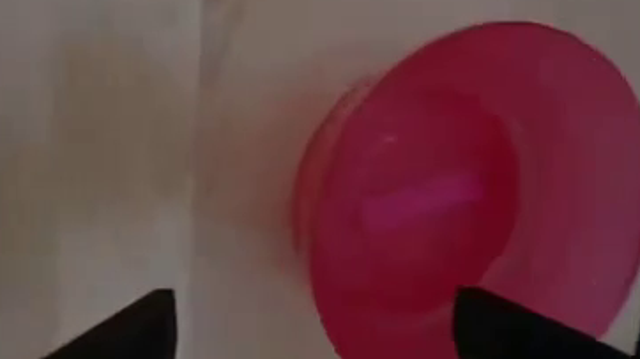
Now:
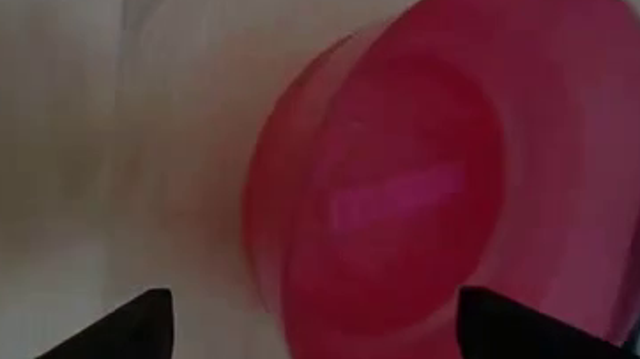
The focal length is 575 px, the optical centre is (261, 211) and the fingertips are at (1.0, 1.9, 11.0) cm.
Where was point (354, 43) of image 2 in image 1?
[371, 78]
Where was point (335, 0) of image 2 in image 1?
[364, 41]
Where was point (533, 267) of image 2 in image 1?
[543, 264]
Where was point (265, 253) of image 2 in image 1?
[304, 246]
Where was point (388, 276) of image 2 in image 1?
[416, 264]
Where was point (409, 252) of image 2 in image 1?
[434, 242]
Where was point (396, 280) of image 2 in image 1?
[424, 266]
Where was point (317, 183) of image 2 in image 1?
[343, 188]
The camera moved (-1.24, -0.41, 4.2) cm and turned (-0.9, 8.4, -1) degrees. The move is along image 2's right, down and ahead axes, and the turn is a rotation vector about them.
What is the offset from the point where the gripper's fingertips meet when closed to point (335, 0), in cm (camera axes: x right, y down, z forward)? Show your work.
In image 1: (364, 41)
Lens distortion: small
Without the rotation = (364, 41) rotated by (0.9, -8.4, 1) degrees = (282, 35)
Parallax in x = 282 - 335 = -53 px
Pixels from centre = 282 - 261 = 21 px
Depth = (focal length · move right - pixels from centre · move ahead) / parallax = (575 · (-1.24) - 21 · 4.2) / (-53) = (-713 - 88.2) / (-53) = -801.2 / (-53) = 15.1 cm
Right of the camera = (x - centre x) · depth / focal length = (335 - 261) · 15.1 / 575 = 1.9 cm
Down from the camera = (y - centre y) · depth / focal length = (0 - 211) · 15.1 / 575 = -5.5 cm
From the fingertips = (right, down, depth) - fingertips = (1.9, -5.5, 15.1) - (1.0, 1.9, 11.0) = (0.9, -7.4, 4.1) cm
Between the fingers? no
